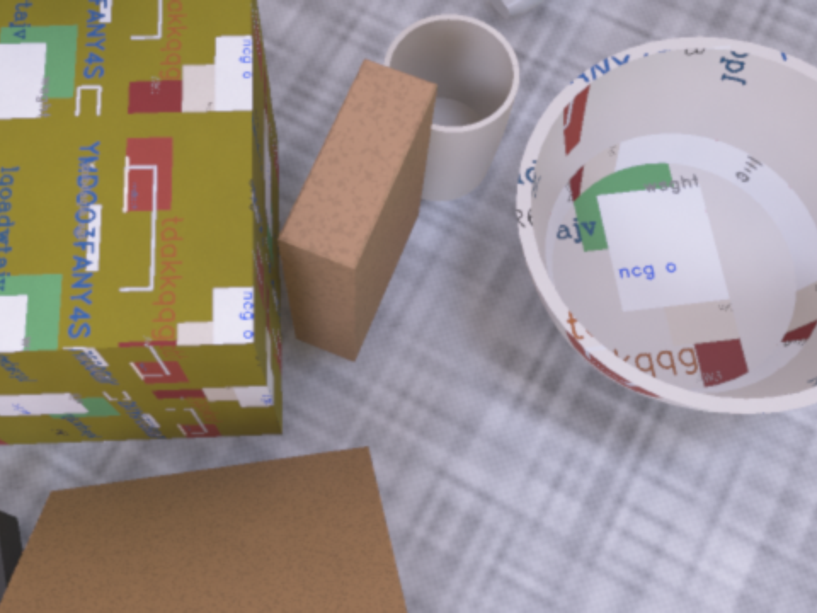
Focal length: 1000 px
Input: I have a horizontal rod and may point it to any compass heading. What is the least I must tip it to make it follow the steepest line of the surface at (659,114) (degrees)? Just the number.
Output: 71
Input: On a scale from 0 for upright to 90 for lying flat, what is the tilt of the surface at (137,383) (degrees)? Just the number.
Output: 0
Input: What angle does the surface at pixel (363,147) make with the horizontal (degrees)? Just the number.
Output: 0
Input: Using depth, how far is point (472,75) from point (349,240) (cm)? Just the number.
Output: 11.1
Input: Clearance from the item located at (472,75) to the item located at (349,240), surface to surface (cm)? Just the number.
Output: 0.4
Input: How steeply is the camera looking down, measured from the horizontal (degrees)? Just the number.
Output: 70
